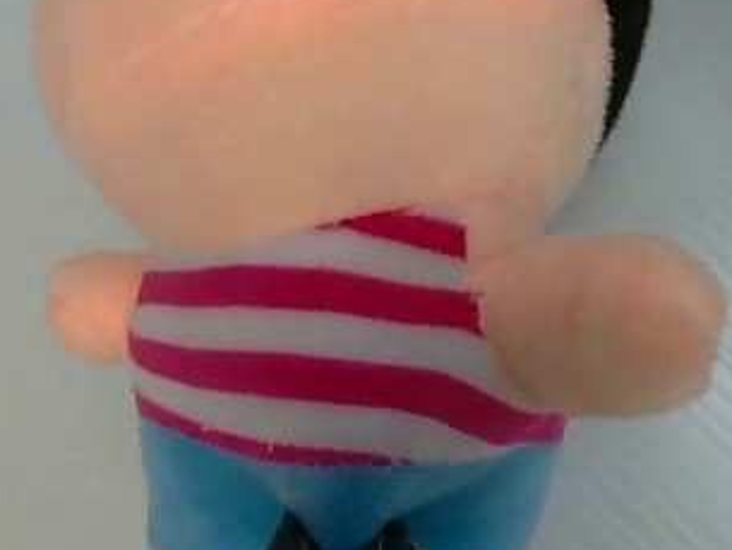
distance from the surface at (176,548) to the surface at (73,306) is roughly 54 mm
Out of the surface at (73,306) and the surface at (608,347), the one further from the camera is the surface at (73,306).
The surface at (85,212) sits 262 mm from the camera.
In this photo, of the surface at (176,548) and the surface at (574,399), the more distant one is the surface at (176,548).
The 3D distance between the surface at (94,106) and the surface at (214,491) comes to 56 mm.
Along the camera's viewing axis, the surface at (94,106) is 127 mm out.
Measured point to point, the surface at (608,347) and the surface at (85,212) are 187 mm apart.
